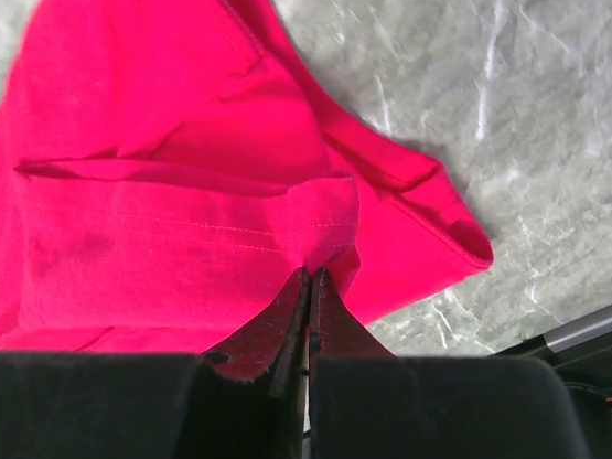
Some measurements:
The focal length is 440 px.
<question>At what distance from the camera does the bright pinkish-red t-shirt at 167,128 appear?</question>
<answer>~0.223m</answer>
<question>Next: point 561,309 or point 360,159, which is closer to the camera?</question>
<answer>Point 360,159</answer>
<question>distance from camera to point 368,225?</question>
<answer>~0.229m</answer>
<question>Pick the nearer of point 388,43 and point 274,359.</question>
<answer>Point 274,359</answer>
<question>Tell me the distance from the viewpoint to point 35,28.</question>
<answer>~0.202m</answer>
